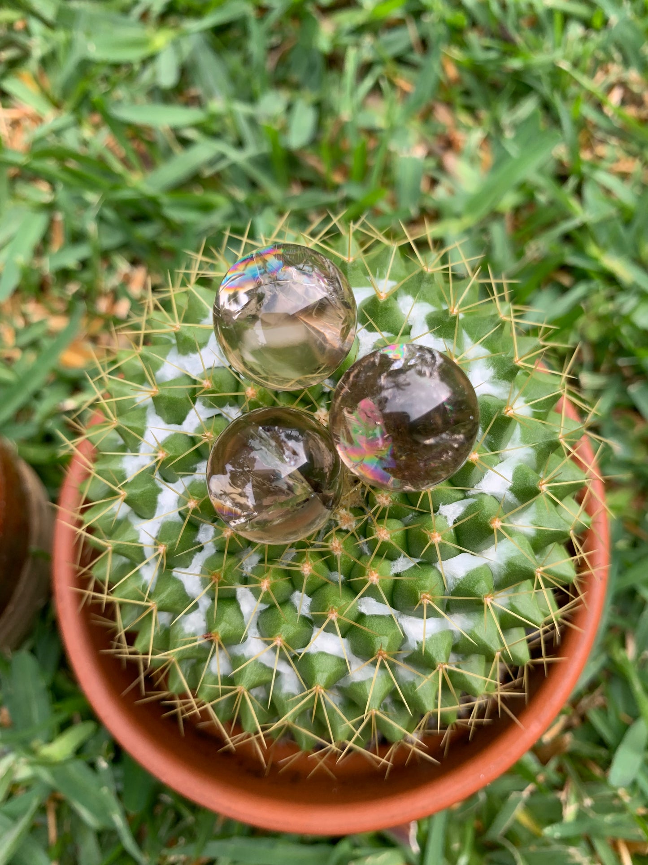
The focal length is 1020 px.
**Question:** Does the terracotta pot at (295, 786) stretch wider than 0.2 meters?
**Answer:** No.

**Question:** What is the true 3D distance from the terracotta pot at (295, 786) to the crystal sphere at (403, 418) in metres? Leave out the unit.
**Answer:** 0.090

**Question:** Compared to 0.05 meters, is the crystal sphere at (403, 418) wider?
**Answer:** No.

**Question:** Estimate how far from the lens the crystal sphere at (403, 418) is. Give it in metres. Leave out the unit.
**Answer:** 0.145

